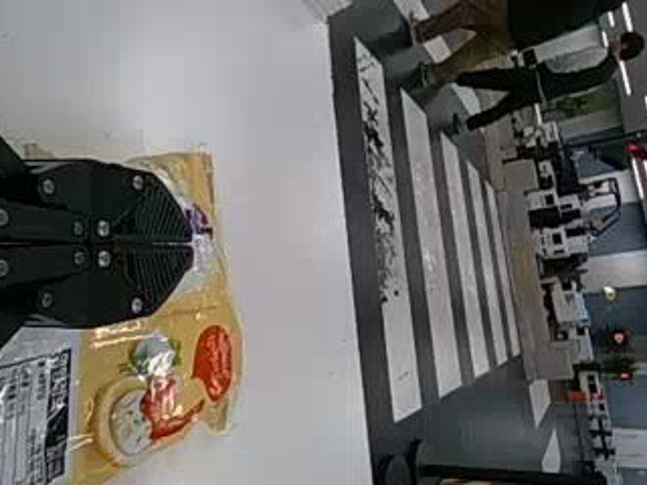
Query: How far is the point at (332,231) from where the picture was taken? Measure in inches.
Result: 20 in
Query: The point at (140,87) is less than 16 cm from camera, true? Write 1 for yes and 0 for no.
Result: 0
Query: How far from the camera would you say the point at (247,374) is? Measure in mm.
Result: 361 mm
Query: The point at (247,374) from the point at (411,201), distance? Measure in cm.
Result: 282 cm
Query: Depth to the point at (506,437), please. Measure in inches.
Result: 167 in
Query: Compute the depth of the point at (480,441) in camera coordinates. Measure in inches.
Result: 137 in
